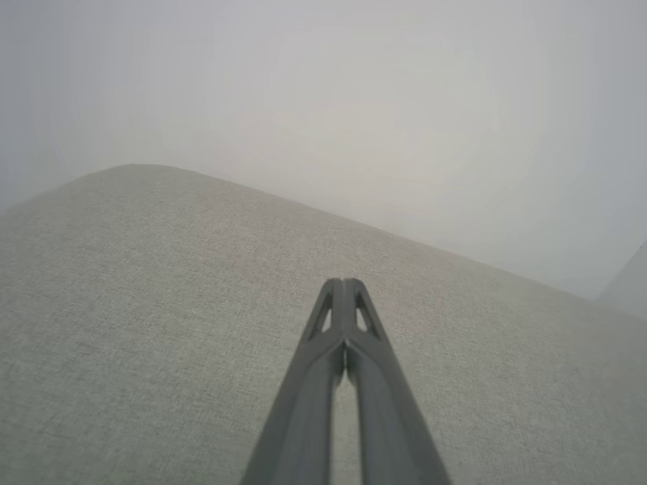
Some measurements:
A string stretched from pixel (526, 292) to pixel (468, 327) would measure 18.3 centimetres.
The depth of pixel (324, 250) is 39.1 centimetres.
Between pixel (89, 380) and pixel (325, 71), the one that lies farther from the camera is pixel (325, 71).
In this photo, of pixel (342, 90) and pixel (468, 327), the one closer to the camera is pixel (468, 327).
Of pixel (526, 292) and pixel (327, 76), the one farther from the camera is pixel (327, 76).
